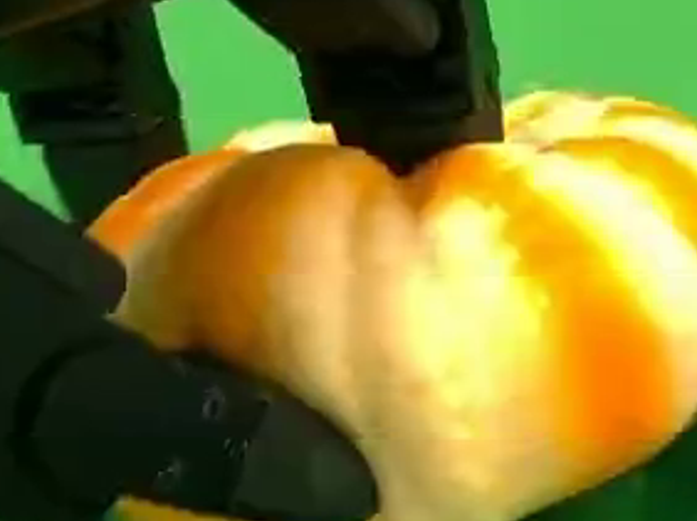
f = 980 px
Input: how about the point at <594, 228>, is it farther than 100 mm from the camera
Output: Yep
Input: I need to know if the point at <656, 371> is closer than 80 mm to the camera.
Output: Nope
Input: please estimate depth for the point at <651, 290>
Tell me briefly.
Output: Approximately 127 mm.
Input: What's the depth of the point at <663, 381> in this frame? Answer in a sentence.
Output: The camera is 128 mm from the point at <663, 381>.
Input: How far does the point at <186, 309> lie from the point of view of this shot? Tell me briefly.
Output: Roughly 124 mm from the viewpoint.
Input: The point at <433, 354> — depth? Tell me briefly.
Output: Somewhere near 124 mm.
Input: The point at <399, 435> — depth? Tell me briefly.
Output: Close to 125 mm.
